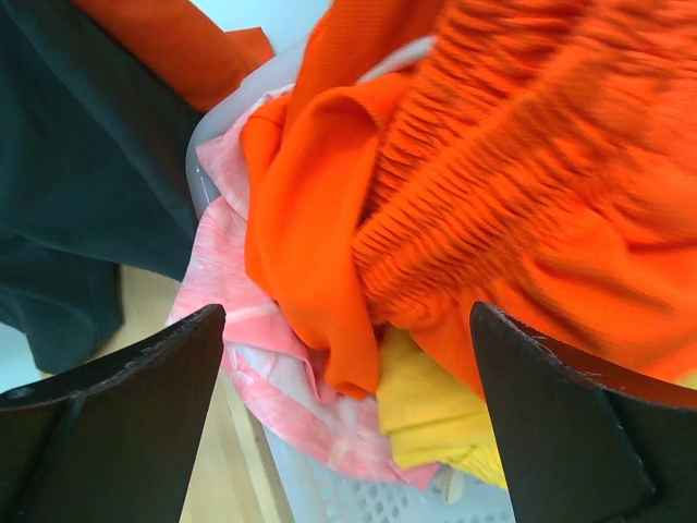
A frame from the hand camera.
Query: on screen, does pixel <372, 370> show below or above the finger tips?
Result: Below
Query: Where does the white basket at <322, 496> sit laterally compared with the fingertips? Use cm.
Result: Left 1.6 centimeters
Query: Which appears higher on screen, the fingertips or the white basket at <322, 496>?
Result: The fingertips
